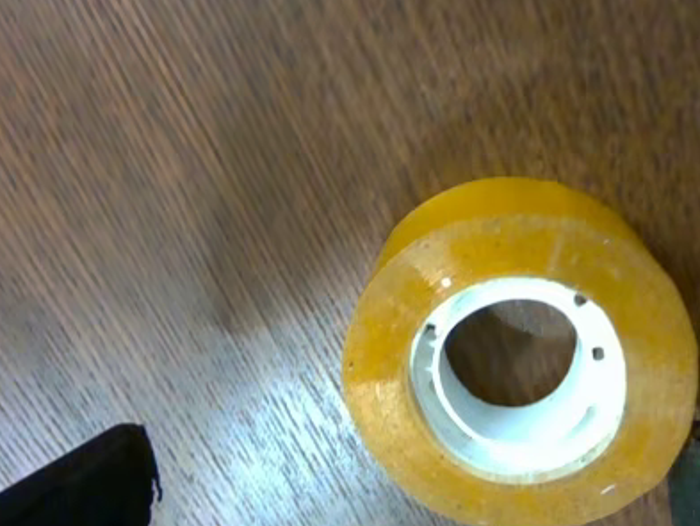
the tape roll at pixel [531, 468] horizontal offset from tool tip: Right: 19mm
